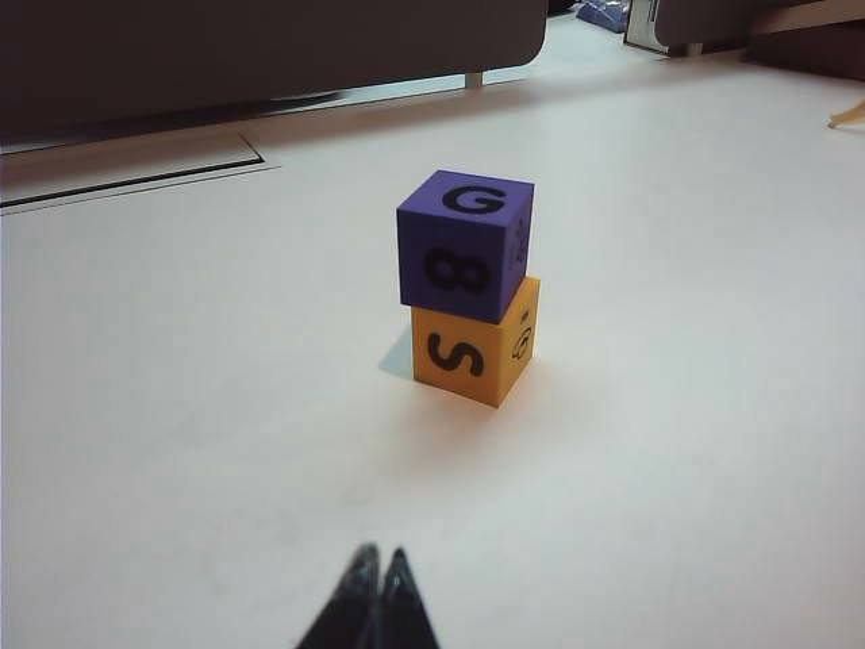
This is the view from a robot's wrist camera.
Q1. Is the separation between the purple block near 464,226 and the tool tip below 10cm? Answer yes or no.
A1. No

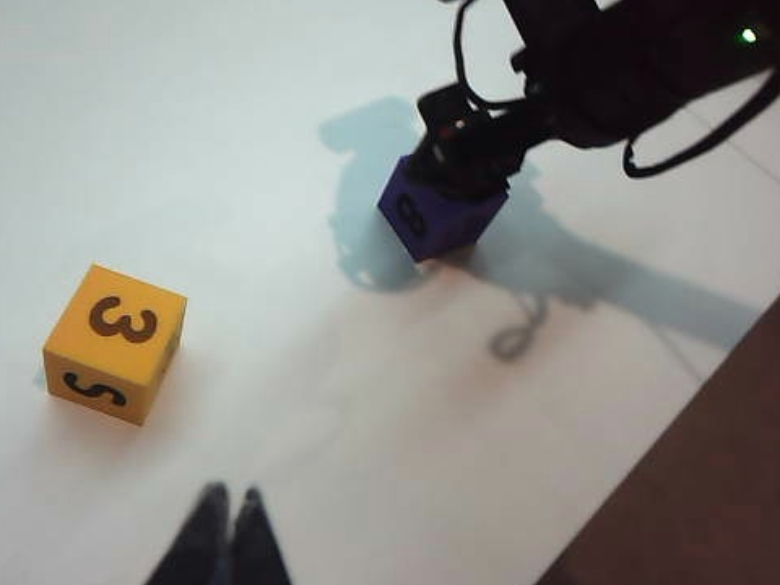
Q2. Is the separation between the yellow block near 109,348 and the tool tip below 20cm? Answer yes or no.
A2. No

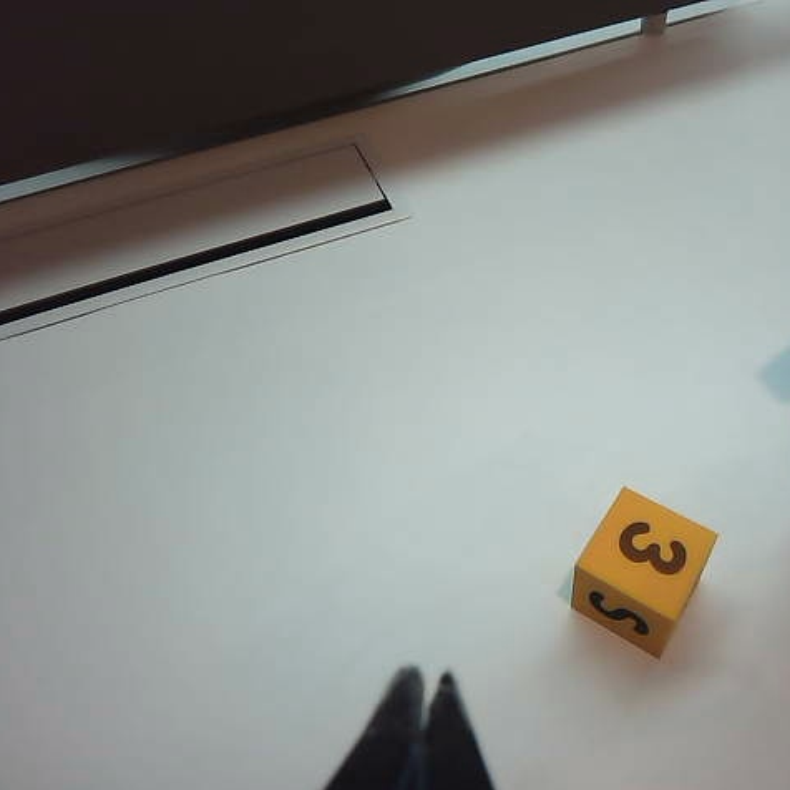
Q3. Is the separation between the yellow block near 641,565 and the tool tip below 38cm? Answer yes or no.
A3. Yes

